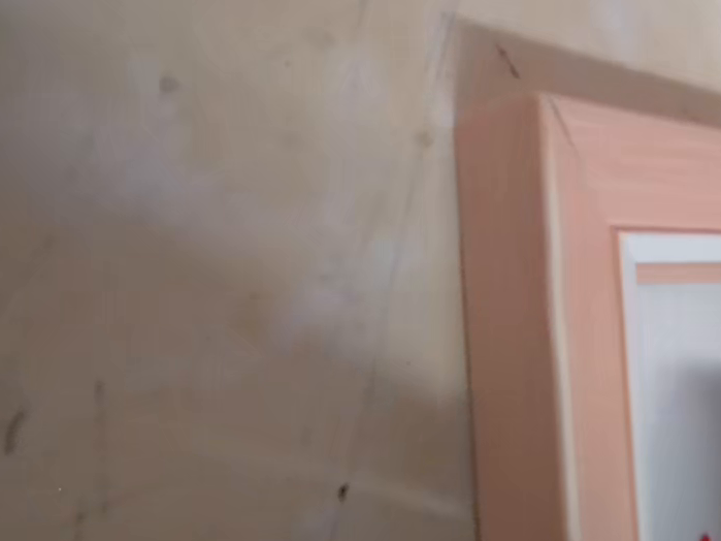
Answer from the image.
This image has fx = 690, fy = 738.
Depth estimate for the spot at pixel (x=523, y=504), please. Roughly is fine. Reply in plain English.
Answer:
Looking through the camera, the spot at pixel (x=523, y=504) is about 93 mm away.
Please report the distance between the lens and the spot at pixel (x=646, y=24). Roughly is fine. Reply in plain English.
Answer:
Seen from the camera, the spot at pixel (x=646, y=24) lies at a depth of 128 mm.
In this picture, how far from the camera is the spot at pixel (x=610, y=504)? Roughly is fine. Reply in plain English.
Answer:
Along the camera's viewing axis, the spot at pixel (x=610, y=504) is 91 mm out.
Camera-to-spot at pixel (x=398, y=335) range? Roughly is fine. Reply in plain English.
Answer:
From the viewpoint of this photo, the spot at pixel (x=398, y=335) is 100 mm away.
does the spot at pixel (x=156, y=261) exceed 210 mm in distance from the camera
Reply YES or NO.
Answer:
NO
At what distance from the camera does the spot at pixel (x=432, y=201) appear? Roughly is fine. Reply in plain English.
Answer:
The range from the camera to the spot at pixel (x=432, y=201) is 103 mm.
